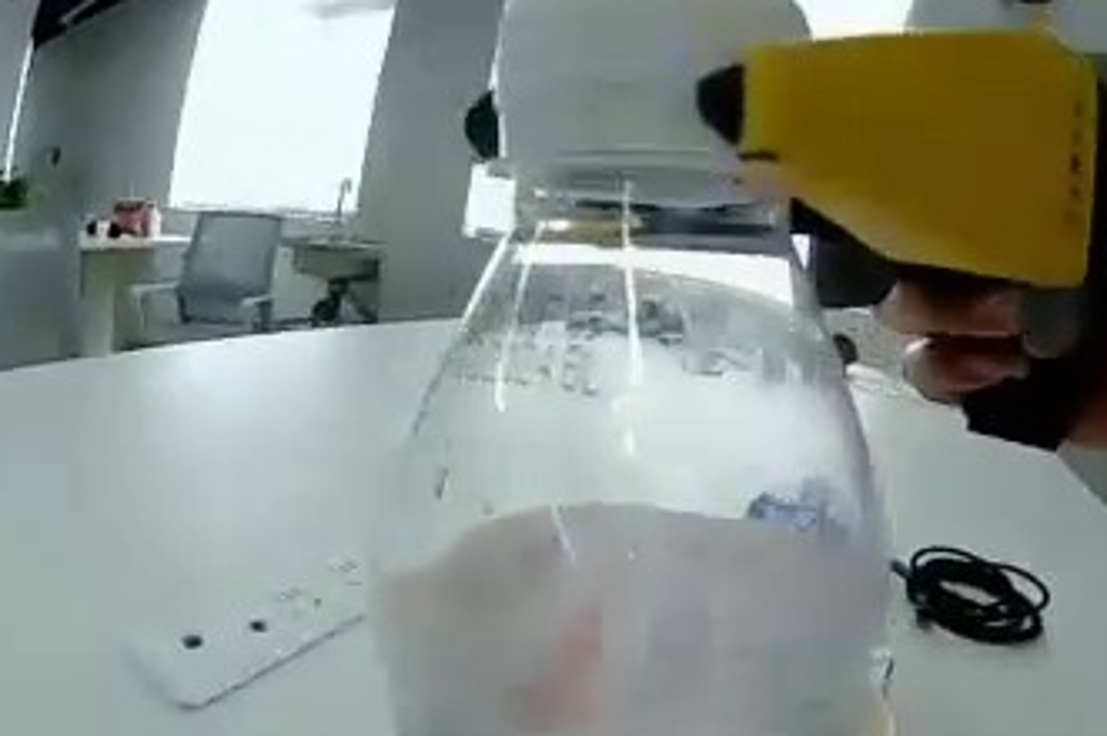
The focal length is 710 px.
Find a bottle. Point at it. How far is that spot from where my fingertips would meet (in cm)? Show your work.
Where the fingertips would meet: at (610, 728), depth ≈ 12.4 cm
Bottle: at (630, 670), depth ≈ 6.5 cm
Forward = object depth - fingertip depth = 6.5 - 12.4 = -5.9 cm
Right of the fingertips ≈ 0.3 cm
Down from the fingertips ≈ -3.0 cm
Straight-line distance = sqrt(forward^2 + right^2 + down^2) = sqrt((-5.9)^2 + 0.3^2 + (-3.0)^2) = 6.6 cm
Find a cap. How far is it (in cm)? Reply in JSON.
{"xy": [630, 58], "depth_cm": 5.1}
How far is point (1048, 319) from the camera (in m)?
0.097
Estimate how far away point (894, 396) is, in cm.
141.8
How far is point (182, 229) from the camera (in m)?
3.441
